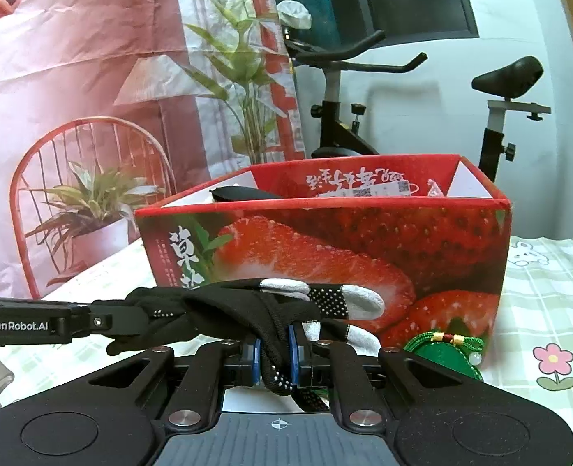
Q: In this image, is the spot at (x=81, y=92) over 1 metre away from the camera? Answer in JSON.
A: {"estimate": false}
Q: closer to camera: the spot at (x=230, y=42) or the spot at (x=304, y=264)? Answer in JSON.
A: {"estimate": "spot at (x=304, y=264)"}
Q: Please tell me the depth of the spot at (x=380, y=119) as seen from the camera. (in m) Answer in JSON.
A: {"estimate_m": 1.223}
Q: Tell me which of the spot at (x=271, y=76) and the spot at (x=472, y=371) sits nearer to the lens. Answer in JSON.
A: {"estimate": "spot at (x=472, y=371)"}
